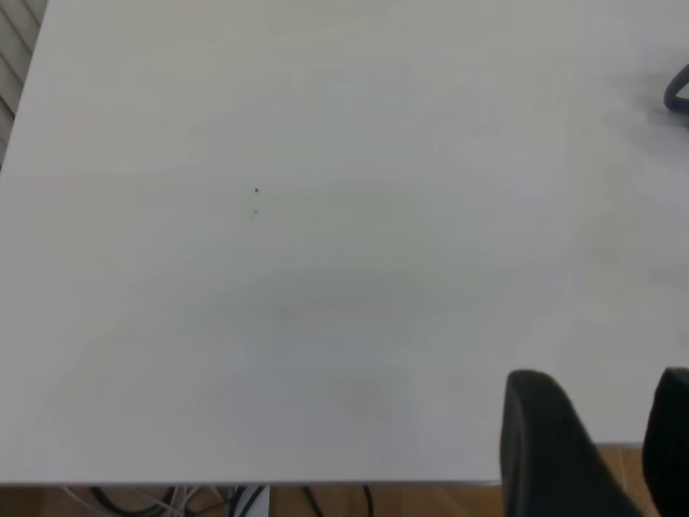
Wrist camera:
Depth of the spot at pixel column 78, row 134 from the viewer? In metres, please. 0.573
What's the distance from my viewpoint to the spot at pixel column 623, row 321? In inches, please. 19.3
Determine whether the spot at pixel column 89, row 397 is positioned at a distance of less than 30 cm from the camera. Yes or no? no
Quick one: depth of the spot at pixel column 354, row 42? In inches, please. 24.4
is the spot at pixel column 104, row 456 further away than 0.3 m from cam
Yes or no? yes
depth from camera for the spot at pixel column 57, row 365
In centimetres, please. 47.9
